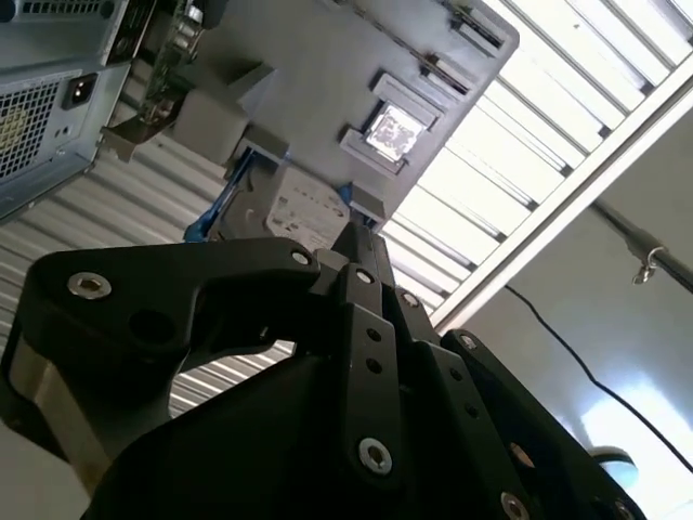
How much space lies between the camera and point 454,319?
0.445 m

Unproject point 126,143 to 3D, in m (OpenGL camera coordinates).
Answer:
(-0.119, 0.063, -0.229)

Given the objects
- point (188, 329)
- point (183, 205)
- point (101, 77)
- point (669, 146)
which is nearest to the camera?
point (188, 329)

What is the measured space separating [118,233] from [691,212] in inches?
35.57

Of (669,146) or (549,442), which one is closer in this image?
(549,442)

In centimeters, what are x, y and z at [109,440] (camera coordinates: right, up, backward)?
(-3.4, -2.6, -6.2)

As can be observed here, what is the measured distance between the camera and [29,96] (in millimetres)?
249

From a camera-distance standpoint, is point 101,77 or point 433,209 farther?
point 433,209

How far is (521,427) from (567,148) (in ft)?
1.068

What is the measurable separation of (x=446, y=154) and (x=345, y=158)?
0.085 metres

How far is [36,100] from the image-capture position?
0.256m

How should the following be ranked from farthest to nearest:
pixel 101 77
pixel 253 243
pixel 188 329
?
pixel 101 77, pixel 253 243, pixel 188 329

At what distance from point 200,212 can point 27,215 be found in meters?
0.161

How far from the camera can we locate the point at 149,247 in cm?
8.7

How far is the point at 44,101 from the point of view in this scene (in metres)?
0.269

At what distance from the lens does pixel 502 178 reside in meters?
0.368

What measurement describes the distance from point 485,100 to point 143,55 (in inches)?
10.40

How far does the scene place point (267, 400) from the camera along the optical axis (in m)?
0.073

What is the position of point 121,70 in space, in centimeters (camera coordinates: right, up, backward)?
(-16.6, 14.0, -31.5)

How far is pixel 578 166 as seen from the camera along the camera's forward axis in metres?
0.362

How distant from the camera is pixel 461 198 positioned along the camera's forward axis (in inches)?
14.89

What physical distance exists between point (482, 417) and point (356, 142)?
28.5cm

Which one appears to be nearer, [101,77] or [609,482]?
[609,482]
